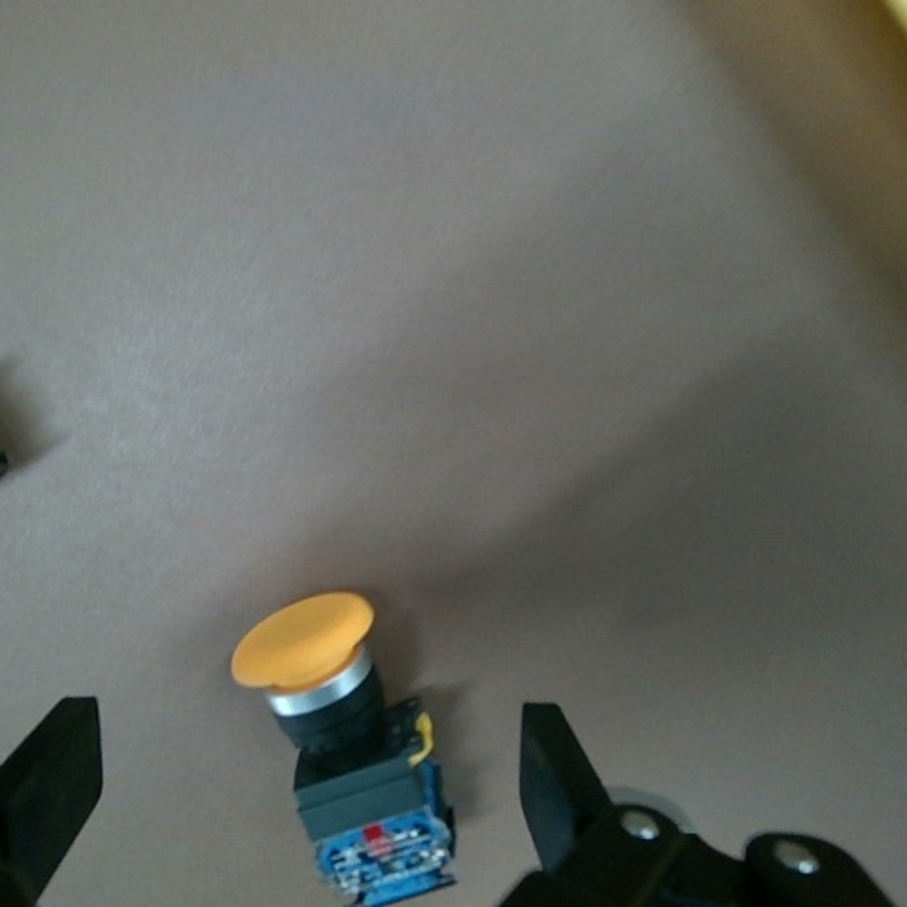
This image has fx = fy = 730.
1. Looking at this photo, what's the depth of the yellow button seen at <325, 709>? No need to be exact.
7 inches.
